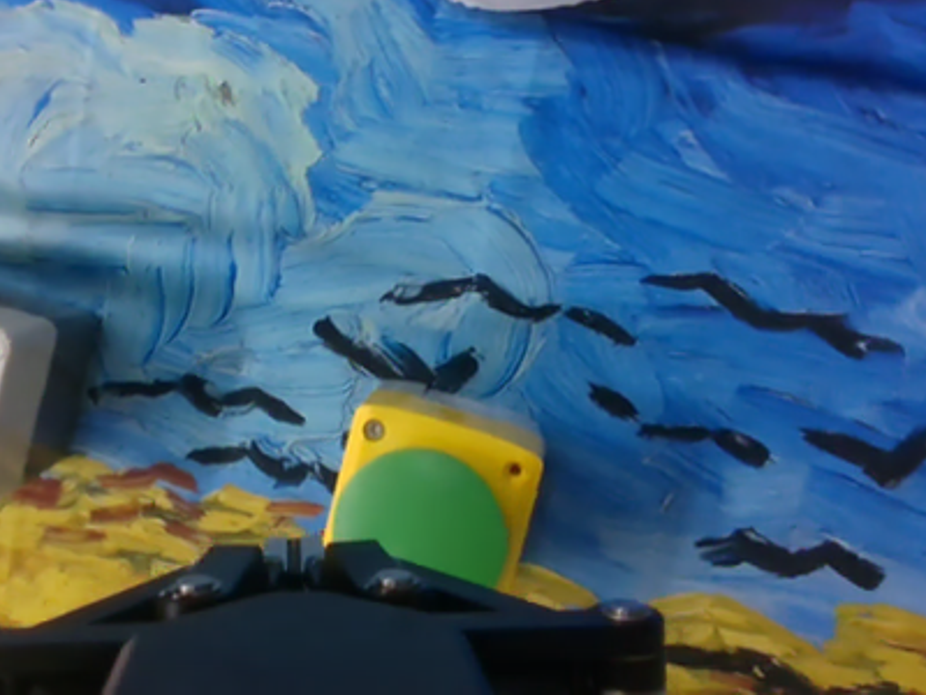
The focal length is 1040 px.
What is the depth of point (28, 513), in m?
0.480
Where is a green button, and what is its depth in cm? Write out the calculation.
Position in the image: (415, 501)
Endpoints: (349, 483), (508, 533)
Size in pixels = sqrt((508 - 349)^2 + (533 - 483)^2) = 167 px
True size ≈ 5.6 cm
Depth = focal length * true size / size in pixels = 1040 * 5.6 / 167 = 34.9 cm
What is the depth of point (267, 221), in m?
0.449
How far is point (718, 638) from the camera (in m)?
0.422
